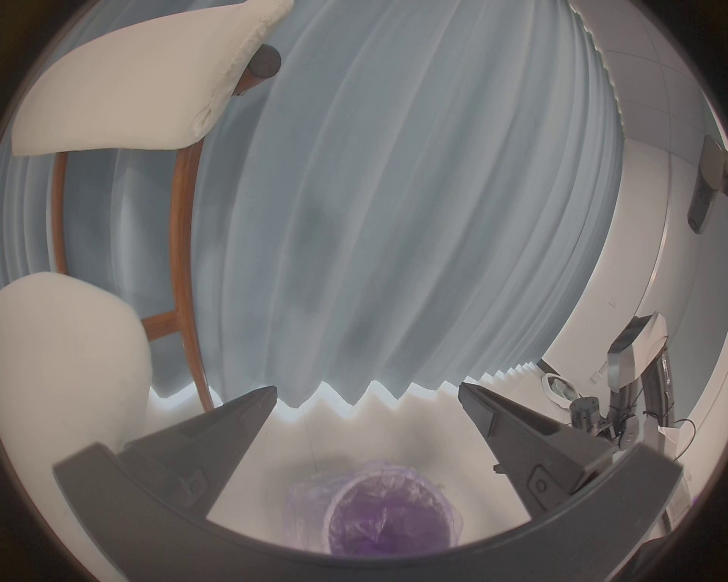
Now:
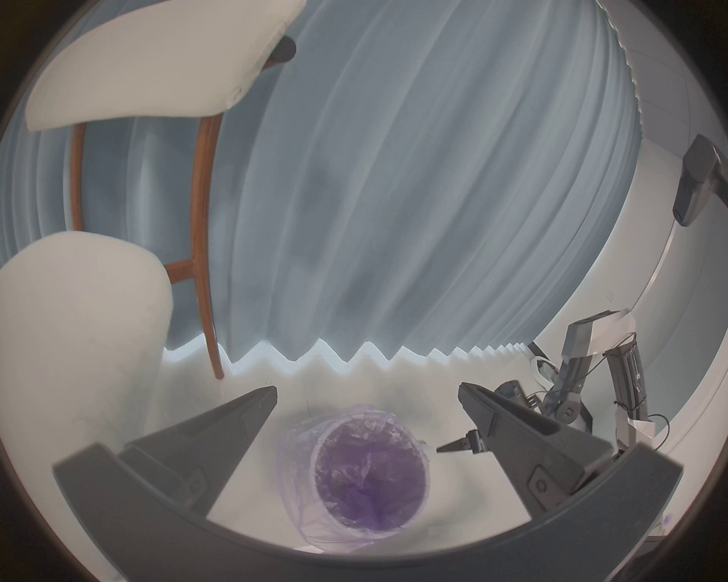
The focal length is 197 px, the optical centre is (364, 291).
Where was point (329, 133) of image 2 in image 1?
[323, 165]
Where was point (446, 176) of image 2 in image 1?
[448, 205]
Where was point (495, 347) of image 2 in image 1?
[505, 370]
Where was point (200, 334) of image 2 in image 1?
[191, 382]
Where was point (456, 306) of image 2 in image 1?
[464, 337]
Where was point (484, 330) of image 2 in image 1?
[493, 356]
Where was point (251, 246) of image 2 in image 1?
[243, 292]
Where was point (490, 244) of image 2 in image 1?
[495, 270]
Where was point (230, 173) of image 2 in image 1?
[216, 212]
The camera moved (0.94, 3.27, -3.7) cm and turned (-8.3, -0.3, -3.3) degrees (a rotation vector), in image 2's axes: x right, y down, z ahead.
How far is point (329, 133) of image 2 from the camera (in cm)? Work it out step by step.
In image 1: (323, 165)
Lens distortion: too large to triangulate
Depth ≈ 30.4 cm
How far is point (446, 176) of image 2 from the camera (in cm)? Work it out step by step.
In image 1: (448, 205)
Lens distortion: too large to triangulate
Depth ≈ 40.5 cm
